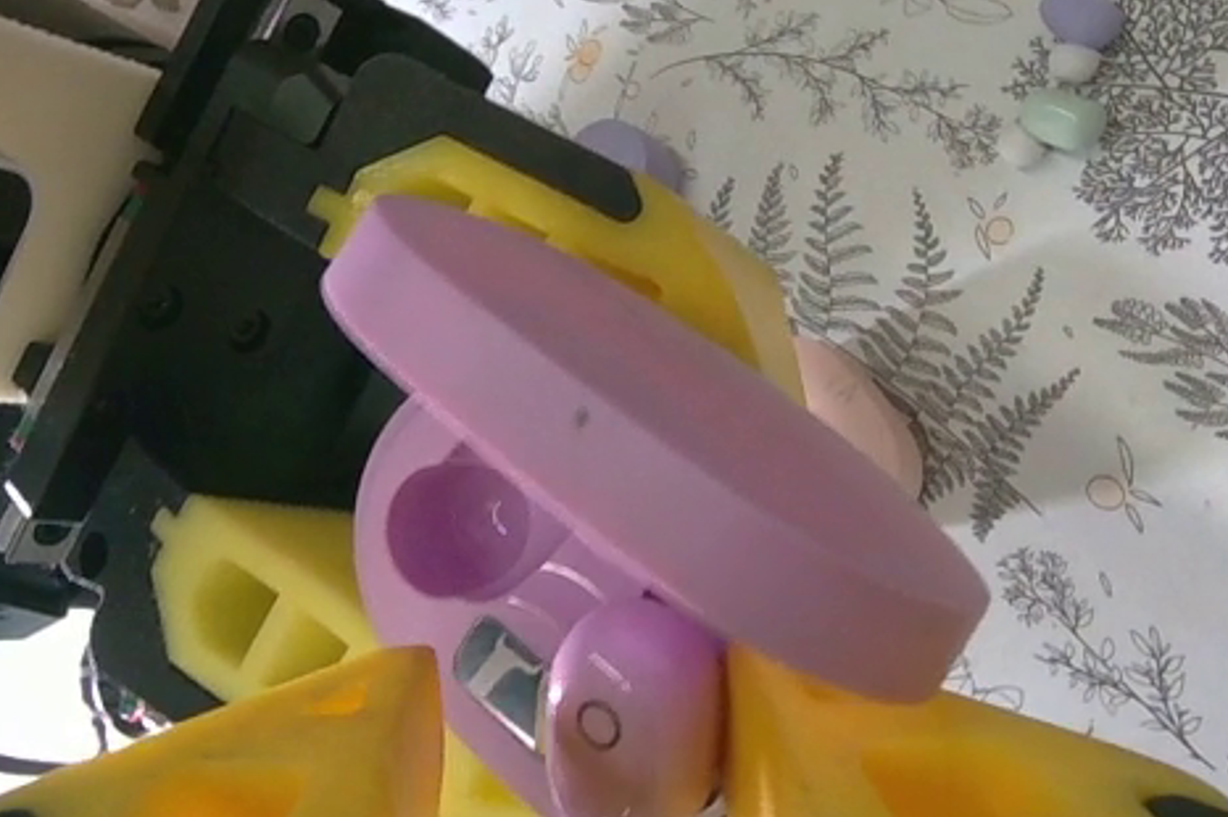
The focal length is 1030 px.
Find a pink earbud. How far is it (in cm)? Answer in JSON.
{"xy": [633, 710], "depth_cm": 8.7}
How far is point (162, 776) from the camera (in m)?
0.07
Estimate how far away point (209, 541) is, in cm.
12.2
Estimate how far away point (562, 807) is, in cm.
9.1
